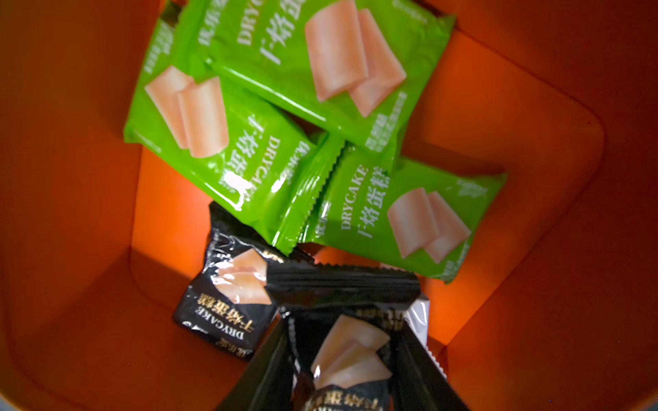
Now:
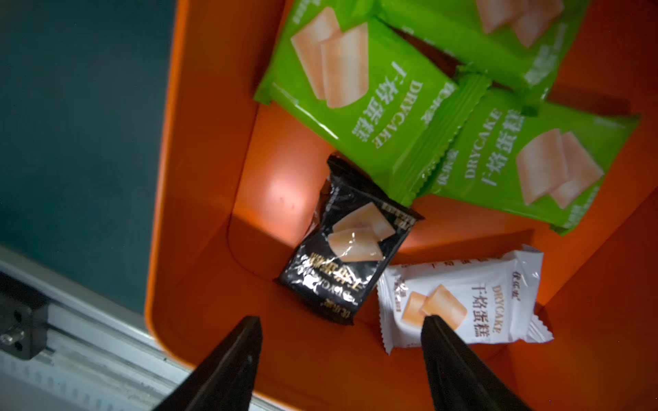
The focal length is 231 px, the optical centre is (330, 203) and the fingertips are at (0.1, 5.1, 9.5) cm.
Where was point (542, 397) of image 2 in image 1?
out of view
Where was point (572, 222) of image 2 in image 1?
[447, 276]
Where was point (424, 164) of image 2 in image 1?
[297, 215]
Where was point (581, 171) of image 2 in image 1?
[451, 229]
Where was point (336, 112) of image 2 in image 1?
[201, 162]
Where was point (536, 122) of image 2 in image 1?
[402, 180]
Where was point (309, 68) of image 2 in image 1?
[168, 117]
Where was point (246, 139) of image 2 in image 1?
[133, 175]
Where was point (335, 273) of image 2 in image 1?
[227, 314]
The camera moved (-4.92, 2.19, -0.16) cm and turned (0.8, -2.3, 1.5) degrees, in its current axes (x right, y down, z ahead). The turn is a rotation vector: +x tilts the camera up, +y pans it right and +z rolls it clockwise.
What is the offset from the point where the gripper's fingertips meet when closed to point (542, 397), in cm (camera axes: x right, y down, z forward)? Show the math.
Same point in image 1: out of view, so can't triangulate
Depth ≈ 11.2 cm
Right of the camera ≈ 10.3 cm
Down from the camera ≈ 8.8 cm
From the fingertips = (right, down, depth) - fingertips = (10.3, 8.8, 11.2) - (0.1, 5.1, 9.5) = (10.2, 3.7, 1.7) cm
Between the fingers? no
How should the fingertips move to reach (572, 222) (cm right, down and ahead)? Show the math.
Same point in image 1: (447, 276)
Lens distortion: small
Corrected for the turn = (447, 276) rotated by (-0.8, 2.3, -1.5) degrees = (461, 278)
Parallax in x = 461 - 572 = -111 px
Pixels from centre = 461 - 330 = 131 px
Depth = (focal length × move right - pixels from centre × move ahead) / parallax = (231 × (-4.92) - 131 × (-0.16)) / (-111) = (-1136.52 - (-20.96)) / (-111) = -1115.56 / (-111) = 10.1 cm
Right of the camera = (x - centre x) × depth / focal length = (572 - 330) × 10.1 / 231 = 10.6 cm
Down from the camera = (y - centre y) × depth / focal length = (222 - 203) × 10.1 / 231 = 0.8 cm
From the fingertips = (right, down, depth) - fingertips = (10.6, 0.8, 10.1) - (0.1, 5.1, 9.5) = (10.5, -4.3, 0.6) cm
Between the fingers? no
